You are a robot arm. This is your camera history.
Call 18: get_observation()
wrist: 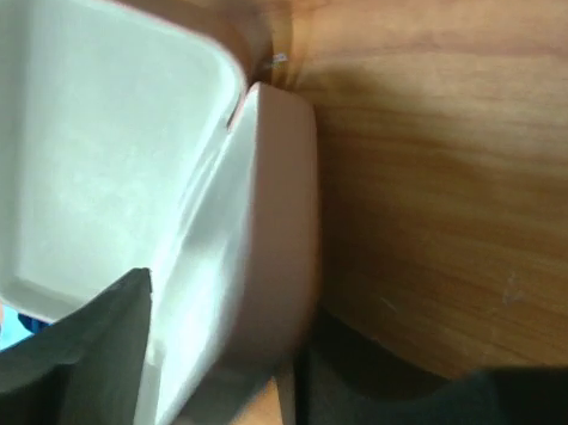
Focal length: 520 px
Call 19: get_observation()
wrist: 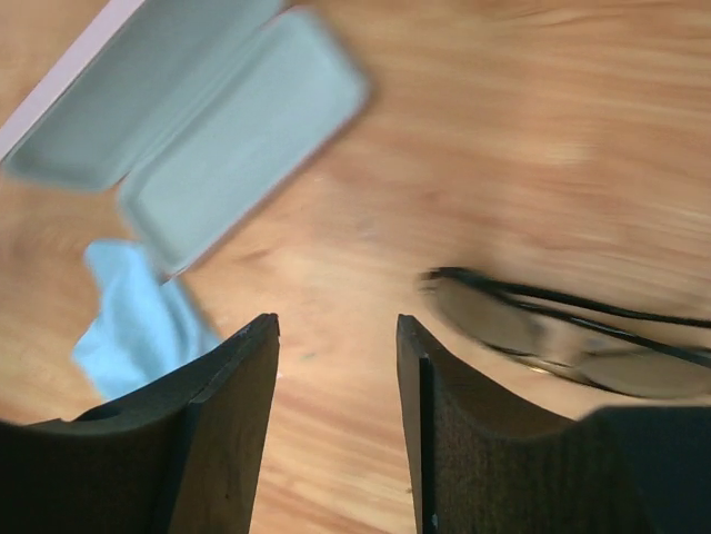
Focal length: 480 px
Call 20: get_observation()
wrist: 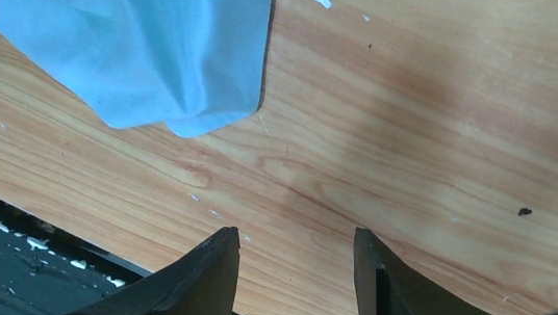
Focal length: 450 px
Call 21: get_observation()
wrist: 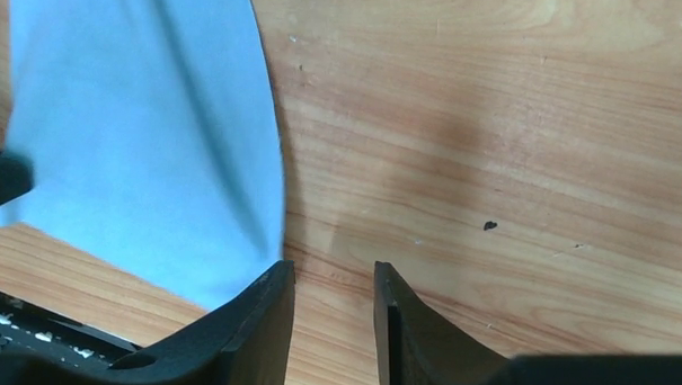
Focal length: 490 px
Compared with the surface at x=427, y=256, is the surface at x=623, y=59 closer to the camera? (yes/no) Yes
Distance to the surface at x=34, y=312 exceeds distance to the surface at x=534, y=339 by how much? 5.2 centimeters
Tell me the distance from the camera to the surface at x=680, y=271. 14.9 centimeters
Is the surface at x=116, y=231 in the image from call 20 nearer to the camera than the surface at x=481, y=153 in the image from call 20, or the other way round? The surface at x=481, y=153 in the image from call 20
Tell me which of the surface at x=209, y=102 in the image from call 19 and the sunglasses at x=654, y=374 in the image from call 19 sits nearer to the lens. The sunglasses at x=654, y=374 in the image from call 19
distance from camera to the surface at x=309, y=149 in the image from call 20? 16.9 centimeters
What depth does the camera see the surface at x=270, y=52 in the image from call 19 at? 27.4 centimeters
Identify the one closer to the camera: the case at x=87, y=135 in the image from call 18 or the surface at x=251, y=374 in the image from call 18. The surface at x=251, y=374 in the image from call 18
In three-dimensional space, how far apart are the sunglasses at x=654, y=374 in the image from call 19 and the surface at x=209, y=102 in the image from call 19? 28.3 centimeters
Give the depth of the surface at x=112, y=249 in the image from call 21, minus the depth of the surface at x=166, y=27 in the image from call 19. -2.9 centimeters
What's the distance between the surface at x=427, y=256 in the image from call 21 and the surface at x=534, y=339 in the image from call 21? 4.8 centimeters
